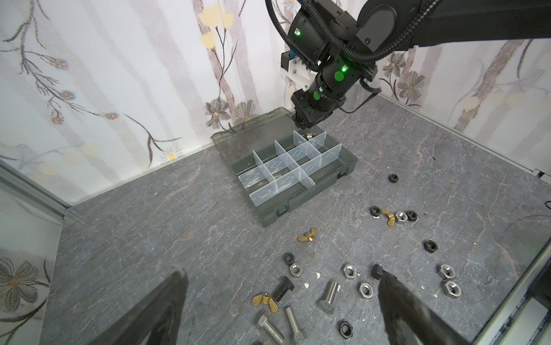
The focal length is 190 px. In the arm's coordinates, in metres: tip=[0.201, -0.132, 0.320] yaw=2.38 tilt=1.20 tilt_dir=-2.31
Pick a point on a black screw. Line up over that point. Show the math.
Black screw: pixel (285, 288)
Going straight down, the gripper lands at: (291, 335)
Error right in the picture: about -0.009 m
Error up in the picture: about 0.065 m
Picture right, in the arm's axes = (cos(yaw), sin(yaw)) = (cos(2.38), sin(2.38)) = (-0.724, 0.690)
Picture up, in the arm's axes = (-sin(yaw), cos(yaw)) = (-0.690, -0.724)
Move = error right * picture right + error up * picture up = -0.009 * (-0.724, 0.690) + 0.065 * (-0.690, -0.724) = (-0.038, -0.053) m
Target = tip + move = (0.201, -0.132) + (-0.038, -0.053) = (0.163, -0.185) m
Length of the move = sqrt((-0.038)^2 + (-0.053)^2) = 0.065 m
Lined up before moving (within 0.02 m)? 0.065 >= 0.02, so no
